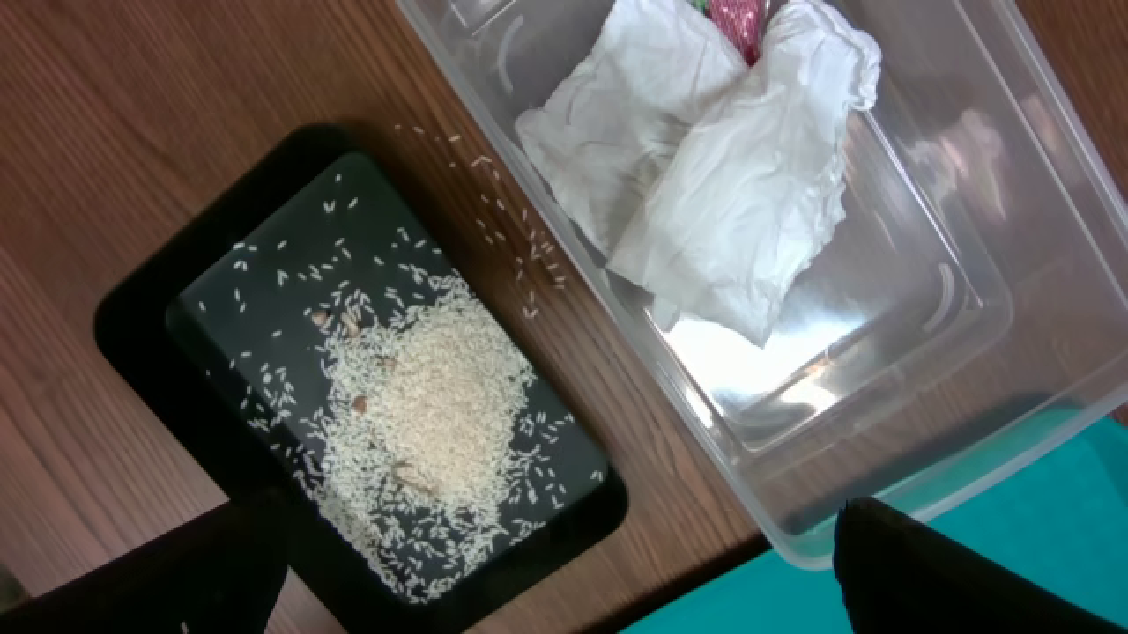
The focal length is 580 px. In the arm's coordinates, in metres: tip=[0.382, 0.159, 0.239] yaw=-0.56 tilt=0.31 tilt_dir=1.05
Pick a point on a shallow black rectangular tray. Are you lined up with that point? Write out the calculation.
Shallow black rectangular tray: pixel (170, 353)
Going straight down, the gripper lands at: (569, 316)
Gap right in the picture ~ -0.240 m
Gap up in the picture ~ -0.025 m
Picture right, in the arm's axes = (cos(yaw), sin(yaw)) = (cos(-0.56), sin(-0.56)) = (0.847, -0.531)
Picture up, in the arm's axes = (-sin(yaw), cos(yaw)) = (0.531, 0.847)
Move = gap right * picture right + gap up * picture up = -0.240 * (0.847, -0.531) + (-0.025) * (0.531, 0.847) = (-0.217, 0.106) m
Target = tip + move = (0.382, 0.159) + (-0.217, 0.106) = (0.165, 0.265) m
Length of the move = sqrt((-0.217)**2 + 0.106**2) = 0.242 m
Lined up (within 0.02 m)? 0.242 >= 0.02, so no
